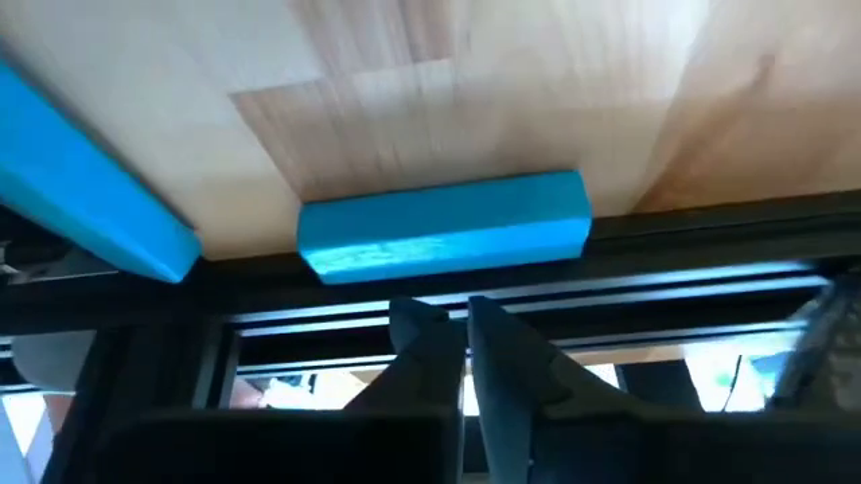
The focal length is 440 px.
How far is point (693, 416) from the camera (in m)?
0.035
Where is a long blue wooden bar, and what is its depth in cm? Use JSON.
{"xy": [444, 227], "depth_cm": 11.2}
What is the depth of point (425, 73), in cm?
9.2
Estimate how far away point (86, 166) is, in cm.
9.0
